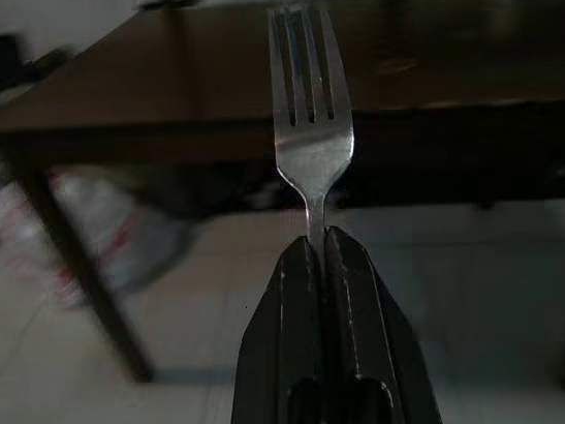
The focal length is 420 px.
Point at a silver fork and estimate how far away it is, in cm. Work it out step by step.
Location: (313, 143)
Endpoints: (275, 138), (353, 133)
Size in pixels = sqrt((353 - 275)^2 + (138 - 133)^2) = 78 px
Physical size ≈ 2.2 cm
Distance from the camera = focal length * physical size / size in pixels = 420 * 2.2 / 78 = 11.8 cm
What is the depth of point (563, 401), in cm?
83.6
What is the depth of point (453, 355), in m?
0.921
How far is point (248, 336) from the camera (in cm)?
8.1
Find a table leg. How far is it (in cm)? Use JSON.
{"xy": [33, 181], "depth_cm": 62.4}
